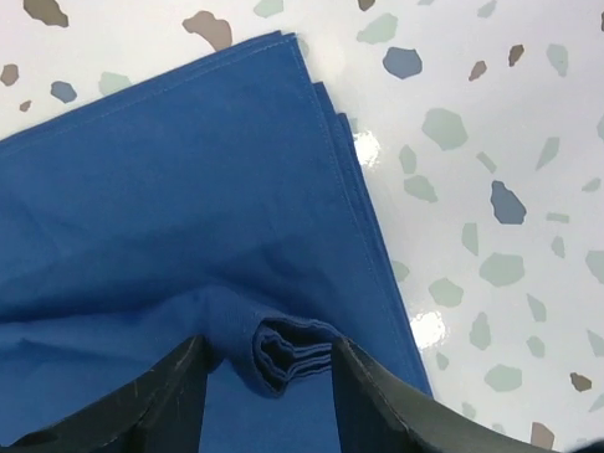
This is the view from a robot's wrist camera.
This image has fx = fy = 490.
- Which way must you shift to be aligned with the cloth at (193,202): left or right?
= left
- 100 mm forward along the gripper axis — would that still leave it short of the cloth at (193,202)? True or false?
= false
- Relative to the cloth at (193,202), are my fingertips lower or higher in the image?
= lower
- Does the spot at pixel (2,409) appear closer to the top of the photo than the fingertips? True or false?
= false
